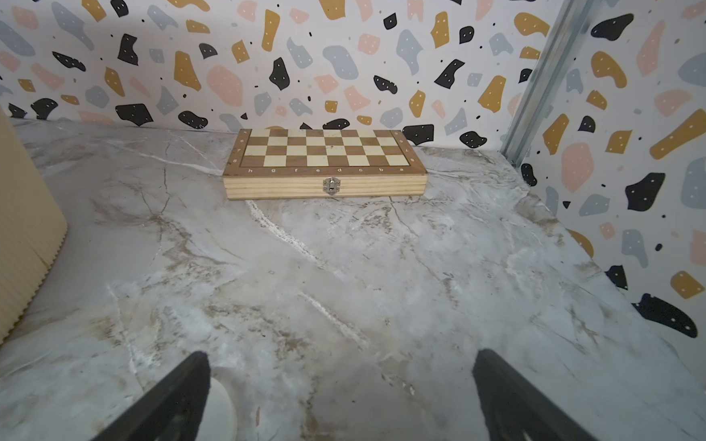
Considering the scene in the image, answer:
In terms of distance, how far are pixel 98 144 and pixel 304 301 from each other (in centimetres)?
39.3

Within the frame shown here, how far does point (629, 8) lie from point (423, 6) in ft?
0.777

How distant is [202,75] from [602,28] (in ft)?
1.848

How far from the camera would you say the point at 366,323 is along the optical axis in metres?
0.216

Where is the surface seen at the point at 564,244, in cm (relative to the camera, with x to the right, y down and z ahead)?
(23.0, 2.4, 30.5)

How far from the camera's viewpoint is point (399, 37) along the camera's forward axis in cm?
38.3

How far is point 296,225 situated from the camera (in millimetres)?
288

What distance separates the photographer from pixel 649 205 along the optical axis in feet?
0.978

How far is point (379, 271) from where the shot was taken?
25.4 cm

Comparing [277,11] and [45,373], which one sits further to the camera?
[277,11]

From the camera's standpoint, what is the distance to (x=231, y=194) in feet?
0.994

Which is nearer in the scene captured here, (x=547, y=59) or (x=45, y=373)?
(x=45, y=373)

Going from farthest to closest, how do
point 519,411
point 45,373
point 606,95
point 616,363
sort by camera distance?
point 606,95
point 616,363
point 45,373
point 519,411

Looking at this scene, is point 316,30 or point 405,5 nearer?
point 405,5

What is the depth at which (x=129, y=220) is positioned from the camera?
270 mm

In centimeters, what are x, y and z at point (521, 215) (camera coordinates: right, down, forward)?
(20.3, -0.7, 33.7)

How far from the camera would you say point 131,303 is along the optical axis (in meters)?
0.208

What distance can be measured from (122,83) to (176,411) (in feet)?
1.781

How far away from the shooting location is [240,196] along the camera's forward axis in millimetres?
306

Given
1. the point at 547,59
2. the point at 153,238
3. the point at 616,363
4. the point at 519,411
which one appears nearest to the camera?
the point at 519,411

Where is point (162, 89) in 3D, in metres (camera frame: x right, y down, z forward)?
(-0.319, -0.203, 0.430)

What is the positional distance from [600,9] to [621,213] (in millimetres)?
243

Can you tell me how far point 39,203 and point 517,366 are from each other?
1.329 feet
